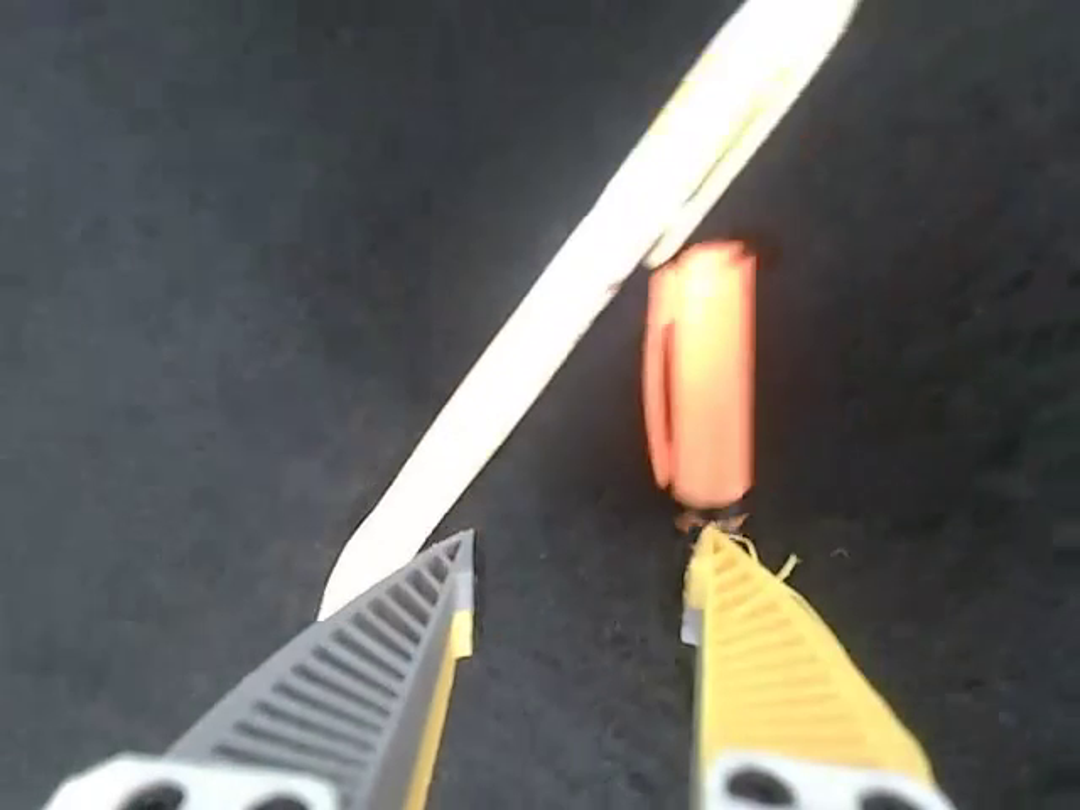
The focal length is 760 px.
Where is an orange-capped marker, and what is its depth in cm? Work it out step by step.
Position in the image: (699, 329)
Endpoints: (696, 508), (700, 245)
Size in pixels = √((700 - 696)² + (508 - 245)²) = 263 px
Actual size ≈ 4.8 cm
Depth = focal length × actual size / size in pixels = 760 × 4.8 / 263 = 13.9 cm
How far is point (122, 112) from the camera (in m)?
0.118
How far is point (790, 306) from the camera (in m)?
0.127
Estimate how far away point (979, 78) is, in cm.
11.2
